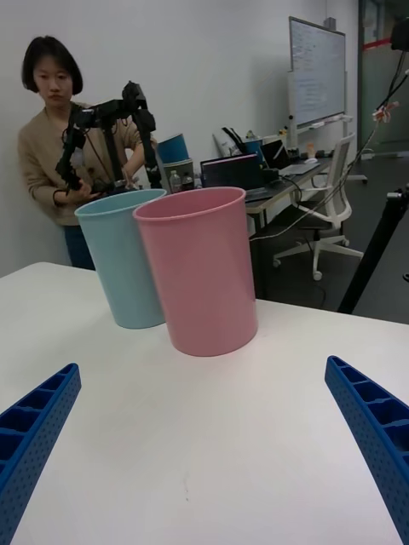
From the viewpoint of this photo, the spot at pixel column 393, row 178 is 411.7 cm away.
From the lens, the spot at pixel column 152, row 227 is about 42.9 cm away.
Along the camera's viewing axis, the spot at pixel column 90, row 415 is 42.8 cm out.
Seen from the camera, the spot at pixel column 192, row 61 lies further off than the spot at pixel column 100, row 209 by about 161.8 cm.
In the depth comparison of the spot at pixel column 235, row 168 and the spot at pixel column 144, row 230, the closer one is the spot at pixel column 144, row 230.
